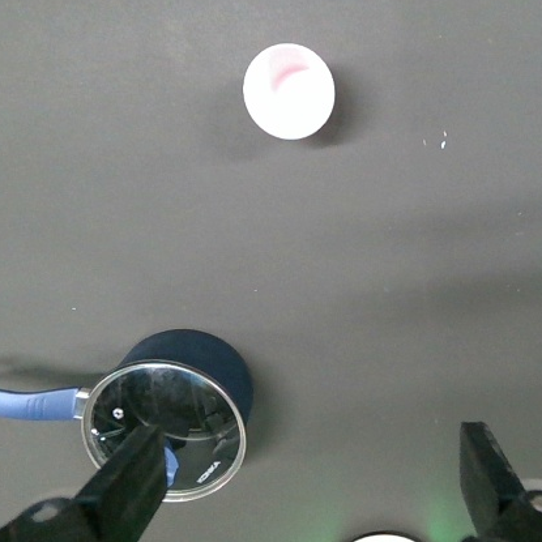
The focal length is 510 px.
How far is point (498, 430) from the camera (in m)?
0.620
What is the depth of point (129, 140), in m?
0.512
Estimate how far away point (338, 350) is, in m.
0.587
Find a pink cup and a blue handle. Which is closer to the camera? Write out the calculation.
Pink cup: at (289, 92), depth ≈ 46.6 cm
Blue handle: at (3, 400), depth ≈ 53.0 cm
Depths: 46.6 < 53.0
Closer to the camera: pink cup
